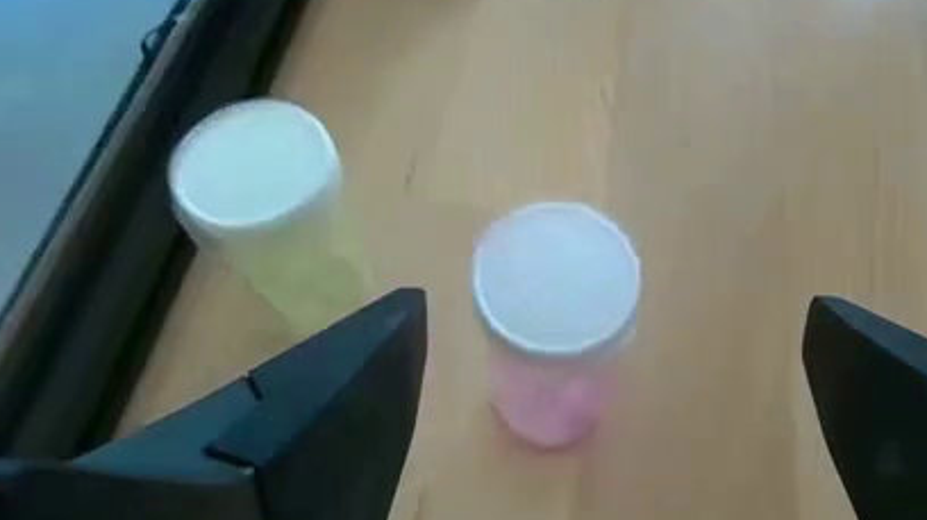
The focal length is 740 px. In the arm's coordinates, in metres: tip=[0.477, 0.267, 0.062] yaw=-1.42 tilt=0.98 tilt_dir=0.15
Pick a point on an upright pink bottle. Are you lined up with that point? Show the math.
Upright pink bottle: at (555, 319)
Where the gripper would land if lowered straight down: (618, 336)
Error right in the image ≈ -0.010 m
Error up in the image ≈ 0.002 m
Image right, in the arm's axes = (cos(yaw), sin(yaw)) = (cos(-1.42), sin(-1.42)) = (0.150, -0.989)
Image up, in the arm's axes = (-sin(yaw), cos(yaw)) = (0.989, 0.150)
Move = error right × image right + error up × image up = -0.010 × (0.150, -0.989) + 0.002 × (0.989, 0.150) = (0.000, 0.010) m
Goal = tip + move = (0.477, 0.267) + (0.000, 0.010) = (0.477, 0.277) m
Distance to move = √(0.000² + 0.010²) = 0.010 m
Lined up (within 0.02 m)? 0.010 < 0.02, so yes
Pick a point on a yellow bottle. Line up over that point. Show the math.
Yellow bottle: at (269, 212)
Where the gripper would land if lowered straight down: (618, 336)
Error right in the image ≈ -0.057 m
Error up in the image ≈ 0.022 m
Image right, in the arm's axes = (cos(yaw), sin(yaw)) = (cos(-1.42), sin(-1.42)) = (0.150, -0.989)
Image up, in the arm's axes = (-sin(yaw), cos(yaw)) = (0.989, 0.150)
Move = error right × image right + error up × image up = -0.057 × (0.150, -0.989) + 0.022 × (0.989, 0.150) = (0.013, 0.060) m
Goal = tip + move = (0.477, 0.267) + (0.013, 0.060) = (0.490, 0.327) m
Distance to move = √(0.013² + 0.060²) = 0.061 m
Lined up already (within 0.02 m)? 0.061 ≥ 0.02, so no
